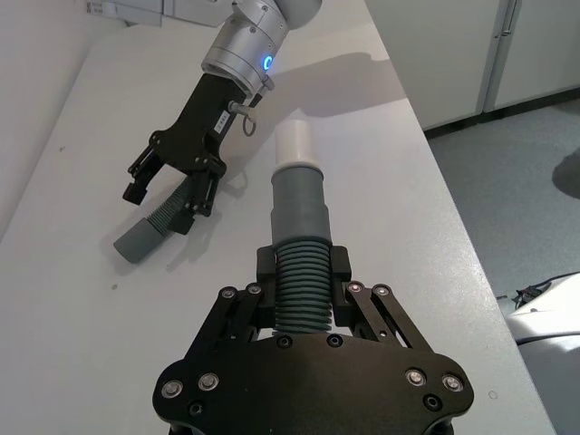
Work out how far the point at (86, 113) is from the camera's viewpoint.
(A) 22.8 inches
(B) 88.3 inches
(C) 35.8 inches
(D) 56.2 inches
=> A
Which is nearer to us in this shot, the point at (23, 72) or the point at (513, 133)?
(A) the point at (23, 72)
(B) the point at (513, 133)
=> A
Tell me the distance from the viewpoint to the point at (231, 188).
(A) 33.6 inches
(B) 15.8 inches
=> B
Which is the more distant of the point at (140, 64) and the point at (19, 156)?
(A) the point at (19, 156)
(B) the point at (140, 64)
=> B
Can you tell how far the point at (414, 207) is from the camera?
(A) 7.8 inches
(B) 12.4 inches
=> B
